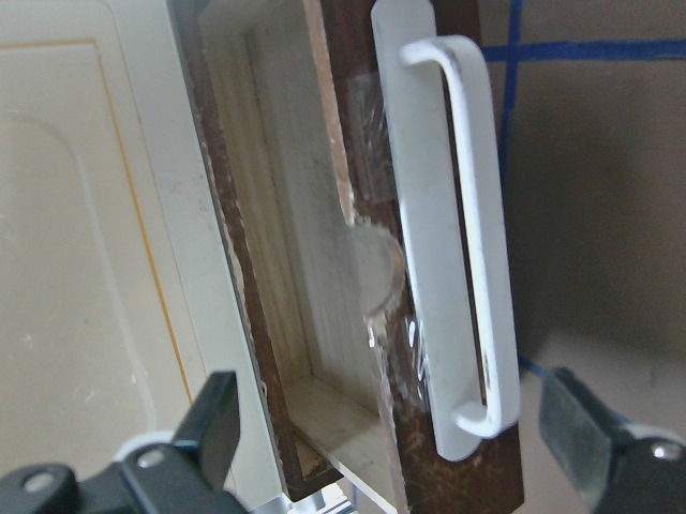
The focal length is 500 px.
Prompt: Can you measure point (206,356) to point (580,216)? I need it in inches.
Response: That's roughly 10 inches.

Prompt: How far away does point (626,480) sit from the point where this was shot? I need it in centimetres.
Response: 9 centimetres.

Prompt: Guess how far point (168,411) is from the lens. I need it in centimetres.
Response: Roughly 28 centimetres.

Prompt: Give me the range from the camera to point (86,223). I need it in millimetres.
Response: It's 255 millimetres away.

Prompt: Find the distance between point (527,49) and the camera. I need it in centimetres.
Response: That's 32 centimetres.

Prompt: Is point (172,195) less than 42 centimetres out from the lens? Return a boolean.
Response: True

